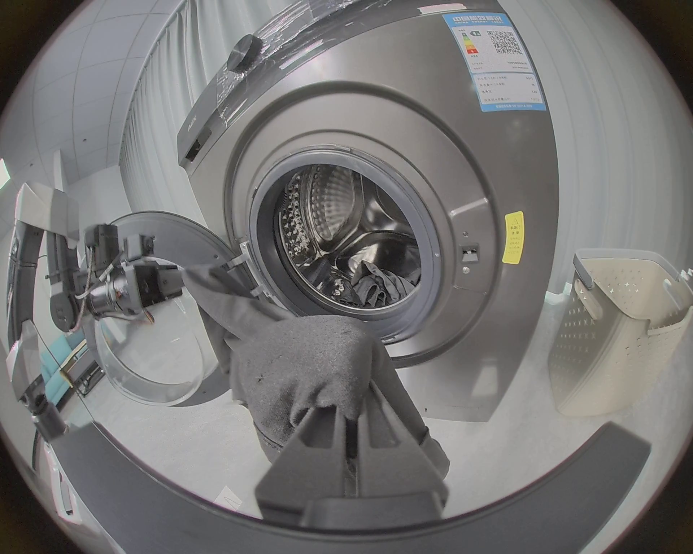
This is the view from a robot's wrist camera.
Q: What depth does the camera see the surface at (435, 431) at?
1. 764 millimeters
2. 371 millimeters
3. 259 millimeters
4. 533 millimeters
A: 2
Q: What depth does the camera see the surface at (194, 225) at?
1. 294 millimeters
2. 443 millimeters
A: 1
Q: What depth does the camera see the surface at (461, 299) at?
1. 215 millimeters
2. 127 millimeters
A: 1
Q: What depth does the camera see the surface at (428, 284) at?
1. 420 millimeters
2. 226 millimeters
A: 2
Q: What depth does the camera see the surface at (271, 243) at?
1. 367 millimeters
2. 693 millimeters
A: 1
